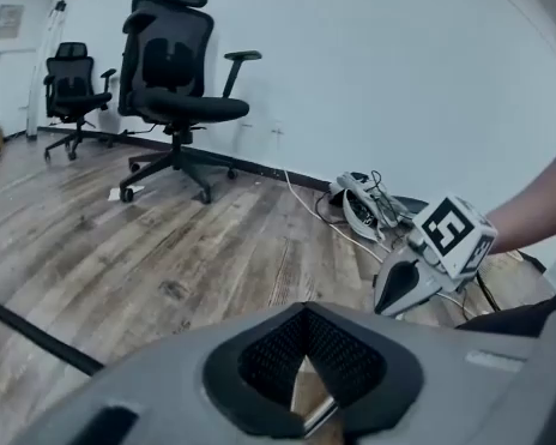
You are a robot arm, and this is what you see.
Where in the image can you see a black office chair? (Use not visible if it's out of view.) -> [170, 70]
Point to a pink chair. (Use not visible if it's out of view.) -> not visible
